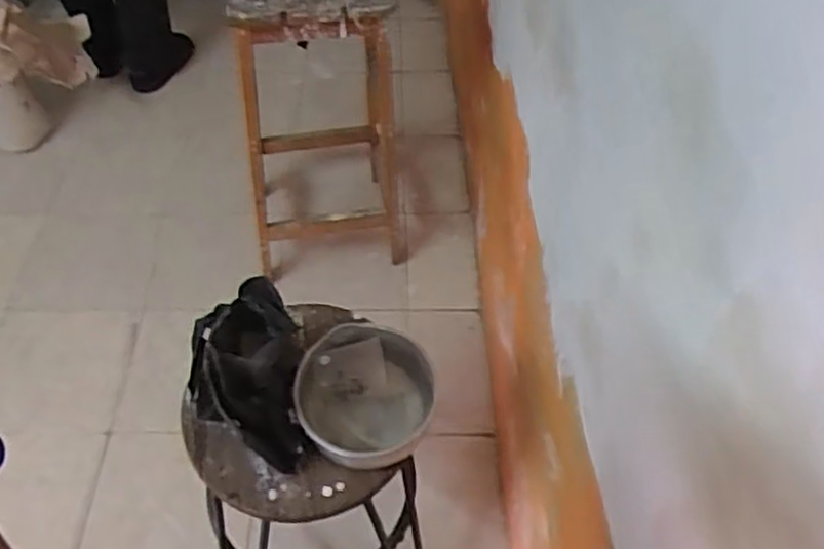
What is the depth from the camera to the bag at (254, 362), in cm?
89.6
